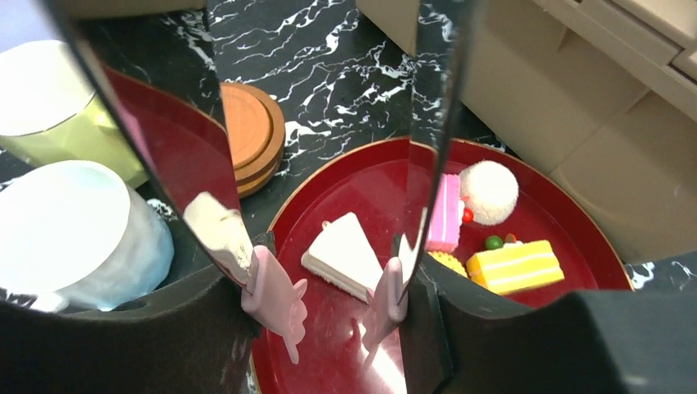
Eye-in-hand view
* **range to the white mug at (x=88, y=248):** 212 mm
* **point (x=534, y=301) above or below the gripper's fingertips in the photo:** Below
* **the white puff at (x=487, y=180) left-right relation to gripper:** Right
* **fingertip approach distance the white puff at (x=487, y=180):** 128 mm
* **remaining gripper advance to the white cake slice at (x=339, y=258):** 51 mm
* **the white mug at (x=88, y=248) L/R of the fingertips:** Left
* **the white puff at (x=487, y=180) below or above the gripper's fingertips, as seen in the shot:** Above
